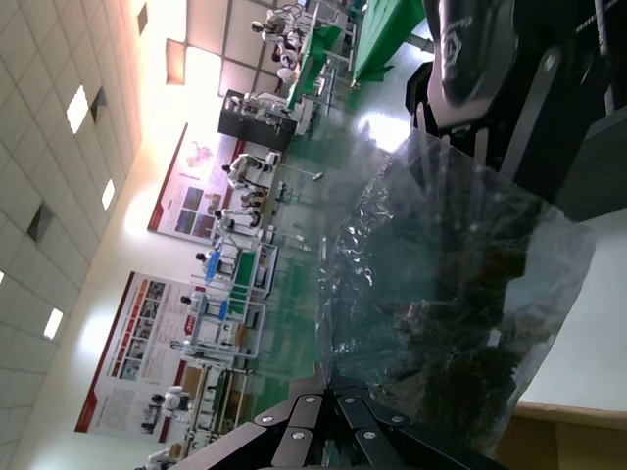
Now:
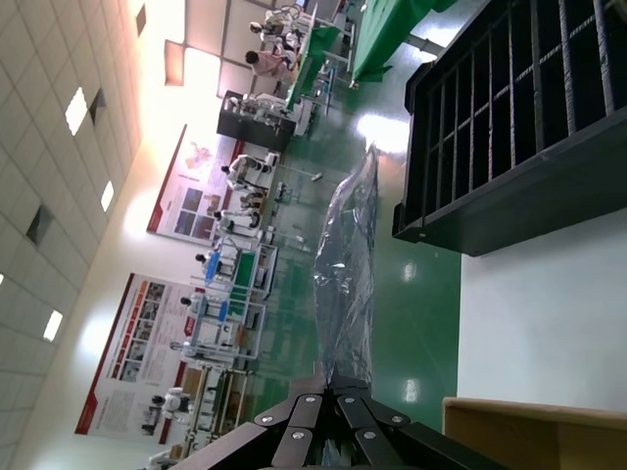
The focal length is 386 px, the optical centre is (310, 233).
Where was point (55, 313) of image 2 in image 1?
[55, 311]
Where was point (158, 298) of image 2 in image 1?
[158, 296]
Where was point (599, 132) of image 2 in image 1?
[600, 131]
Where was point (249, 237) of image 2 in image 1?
[249, 236]
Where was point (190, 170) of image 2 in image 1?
[191, 169]
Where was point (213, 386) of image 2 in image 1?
[212, 385]
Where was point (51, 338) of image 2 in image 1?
[51, 336]
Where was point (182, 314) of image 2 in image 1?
[182, 313]
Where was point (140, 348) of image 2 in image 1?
[140, 346]
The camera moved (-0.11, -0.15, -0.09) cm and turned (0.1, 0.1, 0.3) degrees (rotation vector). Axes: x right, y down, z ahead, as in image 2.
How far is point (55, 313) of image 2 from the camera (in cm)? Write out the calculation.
Same point in image 1: (55, 311)
Lens distortion: small
Corrected for the turn = (55, 311) rotated by (-0.1, -0.1, -0.3) degrees = (54, 313)
Parallax in x = 54 − 55 = -1 px, too small to triangulate
Depth ≈ 646.4 cm
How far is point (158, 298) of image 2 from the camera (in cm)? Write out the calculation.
Same point in image 1: (158, 296)
Lens distortion: small
Corrected for the turn = (158, 296) rotated by (-0.1, -0.1, -0.3) degrees = (158, 298)
Parallax in x = 158 − 158 = 0 px, too small to triangulate
Depth ≈ 771.7 cm
